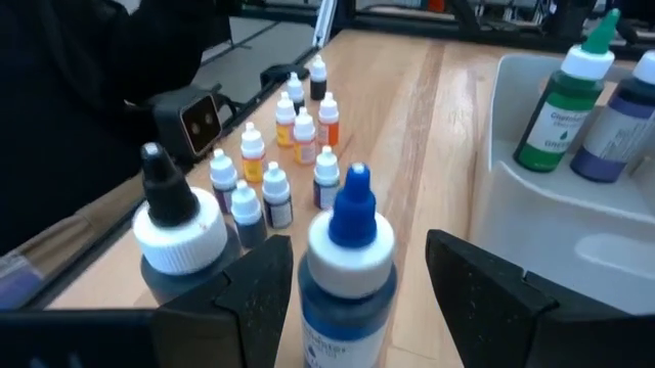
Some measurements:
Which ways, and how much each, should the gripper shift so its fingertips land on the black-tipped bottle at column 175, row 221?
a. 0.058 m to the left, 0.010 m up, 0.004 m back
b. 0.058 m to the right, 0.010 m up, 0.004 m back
a
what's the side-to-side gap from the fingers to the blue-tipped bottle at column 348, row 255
0.005 m to the left.
